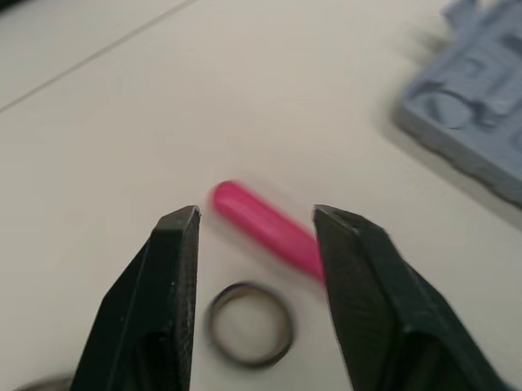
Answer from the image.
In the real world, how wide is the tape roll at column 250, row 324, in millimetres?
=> around 41mm
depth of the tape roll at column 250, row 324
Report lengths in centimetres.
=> around 18.1cm
